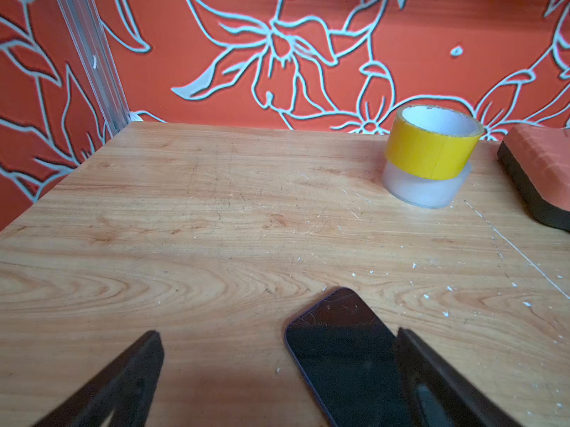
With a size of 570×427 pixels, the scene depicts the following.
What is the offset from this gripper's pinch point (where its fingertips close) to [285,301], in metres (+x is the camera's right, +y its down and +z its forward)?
(0.004, 0.022, 0.109)

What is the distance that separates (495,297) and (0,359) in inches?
15.28

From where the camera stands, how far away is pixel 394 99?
0.456 m

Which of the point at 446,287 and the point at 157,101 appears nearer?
the point at 446,287

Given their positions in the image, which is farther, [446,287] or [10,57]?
[10,57]

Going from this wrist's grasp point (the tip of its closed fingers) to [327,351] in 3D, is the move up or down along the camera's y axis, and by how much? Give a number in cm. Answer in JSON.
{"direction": "down", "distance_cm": 4.5}

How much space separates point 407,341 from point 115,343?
19.3 centimetres

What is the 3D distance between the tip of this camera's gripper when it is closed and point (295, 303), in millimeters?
111

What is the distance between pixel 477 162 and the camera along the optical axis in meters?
0.401

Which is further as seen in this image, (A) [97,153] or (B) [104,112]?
(B) [104,112]

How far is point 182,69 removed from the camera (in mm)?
425

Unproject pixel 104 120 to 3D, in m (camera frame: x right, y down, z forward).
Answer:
(-0.321, -0.154, 0.408)

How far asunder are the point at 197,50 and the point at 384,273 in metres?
0.443

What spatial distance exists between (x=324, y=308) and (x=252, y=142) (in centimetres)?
30.1

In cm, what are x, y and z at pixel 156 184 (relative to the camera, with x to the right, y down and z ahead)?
(-17.2, -3.7, 31.4)

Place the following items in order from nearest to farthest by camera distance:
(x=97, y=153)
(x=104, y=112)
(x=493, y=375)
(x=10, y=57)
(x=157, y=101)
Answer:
(x=493, y=375) < (x=10, y=57) < (x=97, y=153) < (x=104, y=112) < (x=157, y=101)

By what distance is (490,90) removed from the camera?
44.5 cm

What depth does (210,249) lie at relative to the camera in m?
0.241

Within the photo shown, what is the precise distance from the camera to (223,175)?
13.23 inches

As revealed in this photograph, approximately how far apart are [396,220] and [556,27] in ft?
1.417

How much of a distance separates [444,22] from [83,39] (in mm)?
575

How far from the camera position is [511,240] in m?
0.275

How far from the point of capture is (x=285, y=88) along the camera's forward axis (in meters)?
0.447

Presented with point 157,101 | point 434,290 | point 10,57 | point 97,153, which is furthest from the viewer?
point 157,101

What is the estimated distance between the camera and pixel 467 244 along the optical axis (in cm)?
26.6

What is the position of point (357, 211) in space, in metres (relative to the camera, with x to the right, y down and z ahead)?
(0.087, -0.003, 0.296)

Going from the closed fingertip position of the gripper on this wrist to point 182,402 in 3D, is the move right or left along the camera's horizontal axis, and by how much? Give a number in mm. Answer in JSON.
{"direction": "left", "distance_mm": 61}
